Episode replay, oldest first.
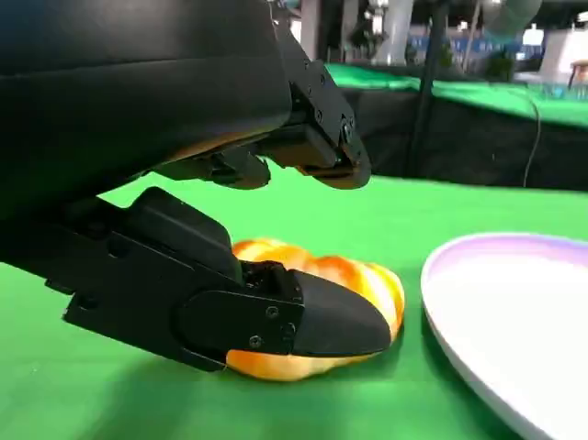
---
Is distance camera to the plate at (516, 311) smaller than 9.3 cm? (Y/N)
N
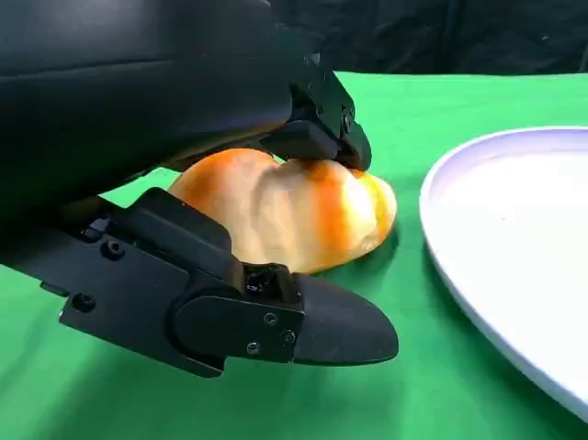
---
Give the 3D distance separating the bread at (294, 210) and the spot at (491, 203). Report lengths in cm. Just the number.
11.5
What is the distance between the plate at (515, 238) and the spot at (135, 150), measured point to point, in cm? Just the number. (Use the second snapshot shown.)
16.8
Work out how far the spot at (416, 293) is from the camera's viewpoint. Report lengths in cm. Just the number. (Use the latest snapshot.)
15.0
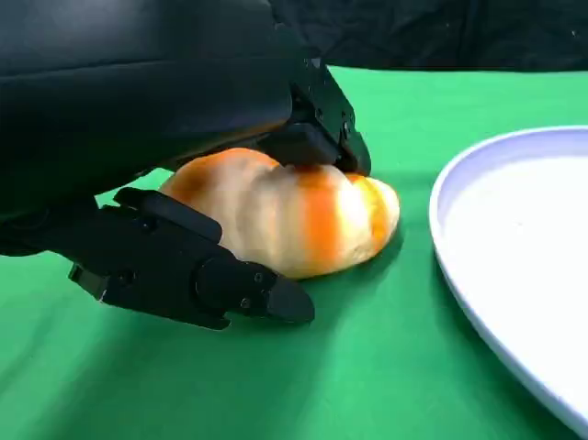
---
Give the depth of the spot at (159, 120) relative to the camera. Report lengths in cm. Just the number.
6.3
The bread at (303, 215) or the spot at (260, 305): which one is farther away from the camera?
bread at (303, 215)
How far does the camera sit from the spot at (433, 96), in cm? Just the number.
32.4
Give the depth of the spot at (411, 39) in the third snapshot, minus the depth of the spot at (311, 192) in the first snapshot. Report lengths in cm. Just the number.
24.0
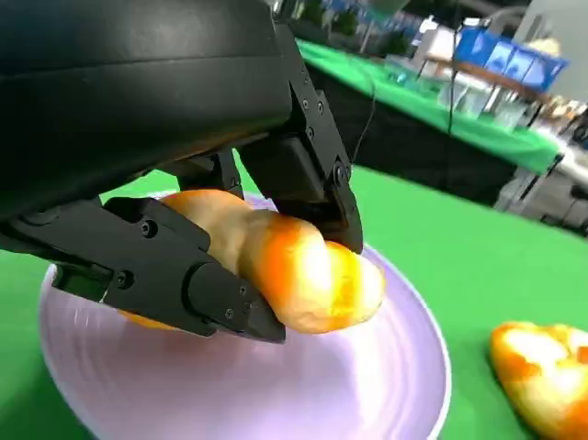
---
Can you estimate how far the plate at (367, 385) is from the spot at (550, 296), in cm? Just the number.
25.3
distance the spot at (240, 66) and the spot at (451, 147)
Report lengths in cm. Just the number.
81.9
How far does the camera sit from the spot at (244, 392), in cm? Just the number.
15.7
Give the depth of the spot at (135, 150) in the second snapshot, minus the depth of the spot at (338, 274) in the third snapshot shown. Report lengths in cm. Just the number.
-9.6
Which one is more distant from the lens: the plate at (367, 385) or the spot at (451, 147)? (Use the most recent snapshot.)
spot at (451, 147)
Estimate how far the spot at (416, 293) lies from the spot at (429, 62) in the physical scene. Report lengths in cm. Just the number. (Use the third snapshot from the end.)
65.3
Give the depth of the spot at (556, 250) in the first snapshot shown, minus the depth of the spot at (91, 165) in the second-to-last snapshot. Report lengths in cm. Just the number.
19.6
